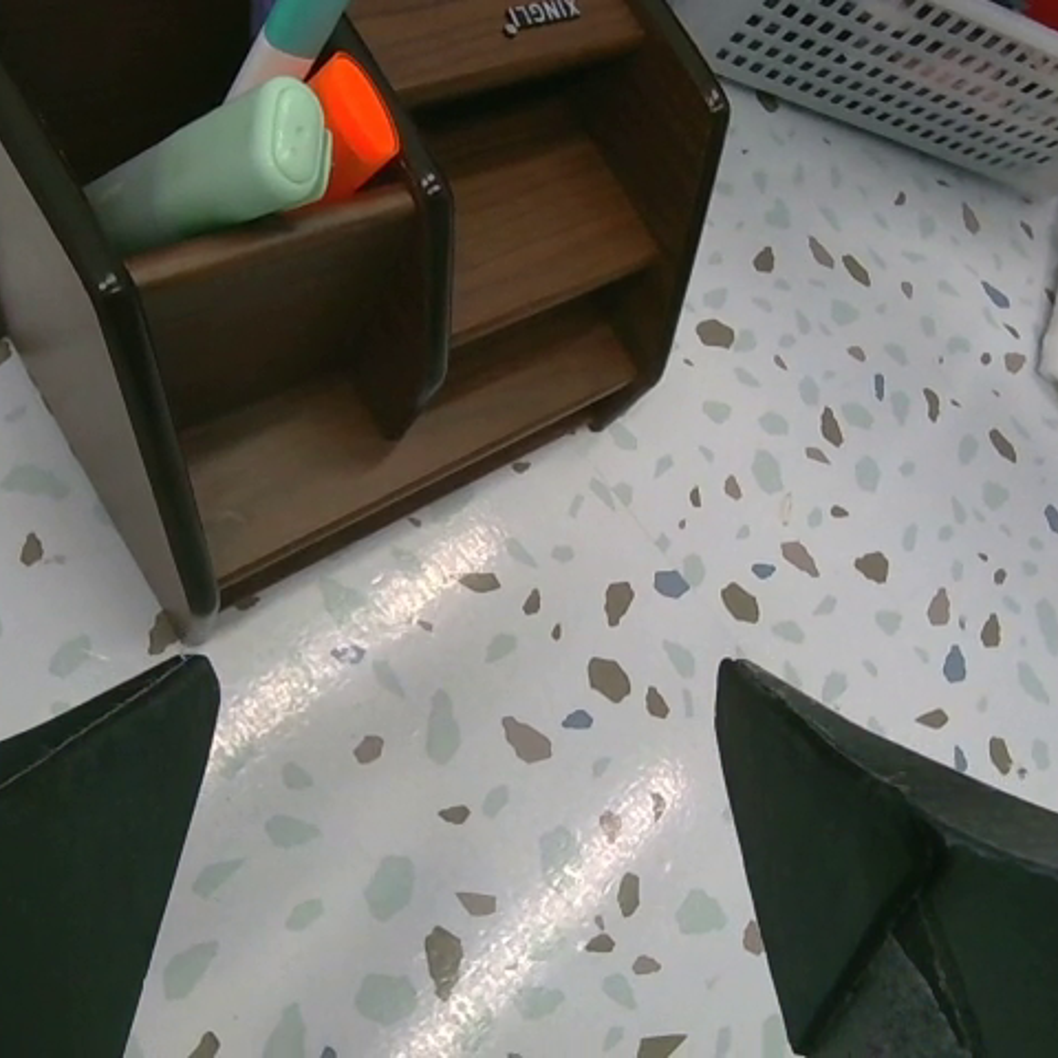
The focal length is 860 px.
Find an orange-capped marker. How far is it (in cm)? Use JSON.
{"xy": [355, 115], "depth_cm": 18.5}
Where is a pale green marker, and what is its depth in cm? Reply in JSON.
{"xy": [254, 159], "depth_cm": 16.1}
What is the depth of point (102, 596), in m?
0.265
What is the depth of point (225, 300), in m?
0.192
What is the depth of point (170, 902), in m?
0.244
